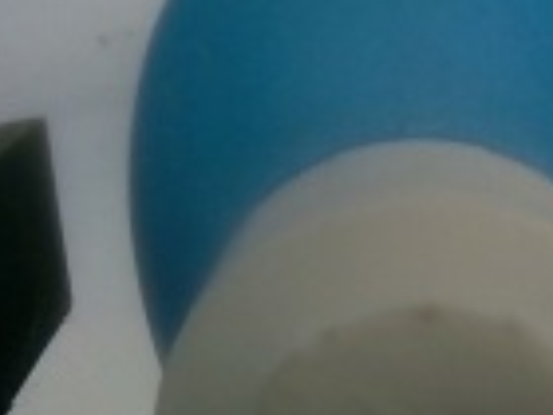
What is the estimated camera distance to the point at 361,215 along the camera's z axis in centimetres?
4.8

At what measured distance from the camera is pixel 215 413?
0.155ft

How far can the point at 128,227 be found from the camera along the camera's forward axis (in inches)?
10.16

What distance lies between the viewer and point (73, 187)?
25.7 centimetres

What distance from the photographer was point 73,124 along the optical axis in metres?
0.250

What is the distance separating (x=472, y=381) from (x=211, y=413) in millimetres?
15

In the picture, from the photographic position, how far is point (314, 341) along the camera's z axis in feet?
0.137

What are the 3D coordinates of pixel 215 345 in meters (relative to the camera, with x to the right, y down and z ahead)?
(-0.003, 0.007, 0.048)

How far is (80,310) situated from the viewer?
271mm

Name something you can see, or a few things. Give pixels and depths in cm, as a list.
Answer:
- broad white cap (424, 306): 3.9 cm

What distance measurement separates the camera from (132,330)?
10.68 inches

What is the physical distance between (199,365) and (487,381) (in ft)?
0.051

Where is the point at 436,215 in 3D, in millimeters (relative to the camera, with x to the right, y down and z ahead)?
(9, 0, 46)
